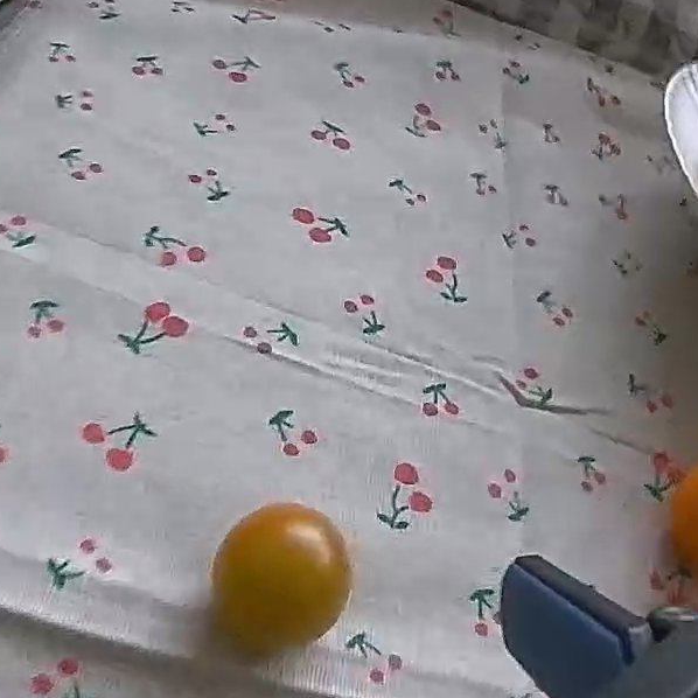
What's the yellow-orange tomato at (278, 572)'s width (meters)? Close to 0.028 m.
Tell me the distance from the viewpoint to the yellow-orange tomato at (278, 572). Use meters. About 0.167 m from the camera.
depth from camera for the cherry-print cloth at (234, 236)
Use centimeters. Somewhere near 25.0 cm.
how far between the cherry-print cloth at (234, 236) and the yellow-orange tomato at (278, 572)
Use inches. It comes to 4.5 in.
